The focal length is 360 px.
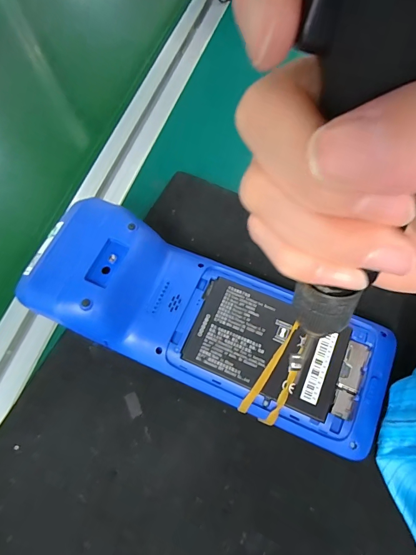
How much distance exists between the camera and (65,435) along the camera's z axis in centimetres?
22.7

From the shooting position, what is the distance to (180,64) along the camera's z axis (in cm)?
36.6

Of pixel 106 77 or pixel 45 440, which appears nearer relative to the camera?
pixel 45 440

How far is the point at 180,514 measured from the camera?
20.8 centimetres

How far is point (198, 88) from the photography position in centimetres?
36.7

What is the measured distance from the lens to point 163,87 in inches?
14.45

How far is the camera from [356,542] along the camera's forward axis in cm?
19.6

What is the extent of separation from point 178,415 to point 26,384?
102mm

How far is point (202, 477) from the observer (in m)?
0.214

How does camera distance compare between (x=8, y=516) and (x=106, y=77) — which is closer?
(x=8, y=516)

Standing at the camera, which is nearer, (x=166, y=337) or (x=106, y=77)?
(x=166, y=337)

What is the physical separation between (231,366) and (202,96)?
0.286 meters

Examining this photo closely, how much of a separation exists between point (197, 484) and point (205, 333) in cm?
8.8

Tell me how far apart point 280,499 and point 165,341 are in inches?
4.39

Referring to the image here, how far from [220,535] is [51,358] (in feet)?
0.488

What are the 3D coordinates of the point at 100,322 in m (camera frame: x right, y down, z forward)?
(-0.064, 0.027, 0.215)

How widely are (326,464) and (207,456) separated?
0.229 ft

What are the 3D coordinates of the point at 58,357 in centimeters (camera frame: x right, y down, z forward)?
(-10.0, 5.4, 24.2)

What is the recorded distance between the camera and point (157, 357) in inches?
8.78

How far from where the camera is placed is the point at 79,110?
0.896 metres

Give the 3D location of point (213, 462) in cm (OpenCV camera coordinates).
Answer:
(0.4, 11.1, 21.6)
